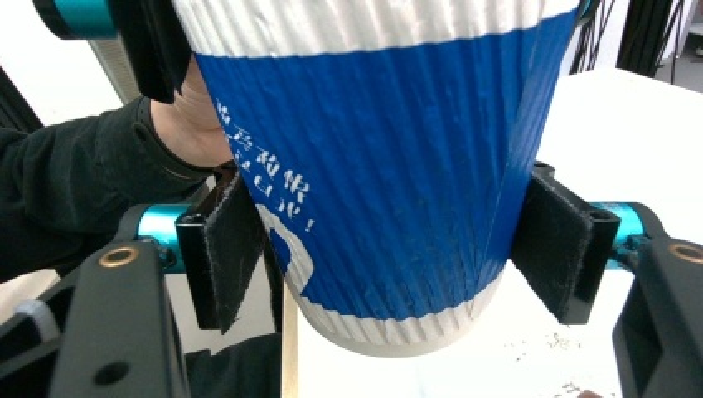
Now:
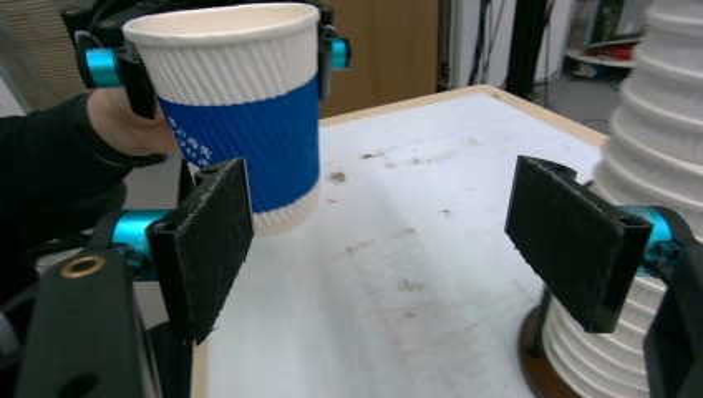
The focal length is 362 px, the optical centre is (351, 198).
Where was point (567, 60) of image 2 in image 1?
[692, 38]
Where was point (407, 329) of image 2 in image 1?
out of view
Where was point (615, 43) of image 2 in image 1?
out of view
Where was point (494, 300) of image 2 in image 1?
out of view
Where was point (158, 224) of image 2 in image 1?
on the gripper
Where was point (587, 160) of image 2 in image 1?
out of view
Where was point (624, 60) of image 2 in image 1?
out of view
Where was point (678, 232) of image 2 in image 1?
on the gripper
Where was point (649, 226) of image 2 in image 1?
on the gripper
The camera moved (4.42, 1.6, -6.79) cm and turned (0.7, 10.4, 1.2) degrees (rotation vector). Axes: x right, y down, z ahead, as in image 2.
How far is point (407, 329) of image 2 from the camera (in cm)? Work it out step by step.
Same point in image 1: out of view, so can't triangulate
Depth: about 28.4 cm
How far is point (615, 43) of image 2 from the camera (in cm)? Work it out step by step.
Same point in image 1: out of view, so can't triangulate
Depth: about 247.4 cm
